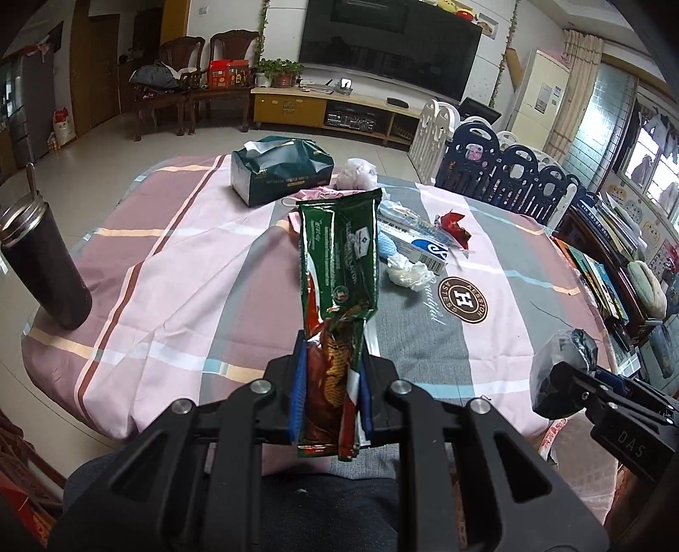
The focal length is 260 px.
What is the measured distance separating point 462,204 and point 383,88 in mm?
2275

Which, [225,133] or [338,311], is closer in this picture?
[338,311]

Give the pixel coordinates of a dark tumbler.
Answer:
(43, 263)

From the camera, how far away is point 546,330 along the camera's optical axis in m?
0.302

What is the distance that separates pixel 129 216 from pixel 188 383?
0.314 metres

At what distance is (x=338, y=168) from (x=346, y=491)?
54.0cm

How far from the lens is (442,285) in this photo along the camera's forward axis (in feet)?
1.095

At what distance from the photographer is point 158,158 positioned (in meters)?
1.556

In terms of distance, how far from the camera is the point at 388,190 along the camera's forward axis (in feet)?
1.615

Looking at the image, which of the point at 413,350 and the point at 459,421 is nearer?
the point at 459,421

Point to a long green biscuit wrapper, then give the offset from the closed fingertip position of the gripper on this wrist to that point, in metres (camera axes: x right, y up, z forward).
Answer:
[339,263], offset (0.005, 0.039, -0.010)

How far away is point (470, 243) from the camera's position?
42.0 centimetres

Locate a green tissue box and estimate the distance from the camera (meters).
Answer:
(279, 174), 0.373 meters

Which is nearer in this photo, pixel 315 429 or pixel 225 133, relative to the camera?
pixel 315 429

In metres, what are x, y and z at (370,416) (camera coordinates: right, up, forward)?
(0.013, -0.043, 0.069)

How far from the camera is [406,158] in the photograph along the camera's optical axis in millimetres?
2062

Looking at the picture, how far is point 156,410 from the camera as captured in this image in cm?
15.8

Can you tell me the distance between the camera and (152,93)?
5.290 ft

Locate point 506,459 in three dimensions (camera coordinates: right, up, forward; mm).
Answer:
(49, -52, 45)

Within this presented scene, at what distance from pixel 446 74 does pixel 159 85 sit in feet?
9.091
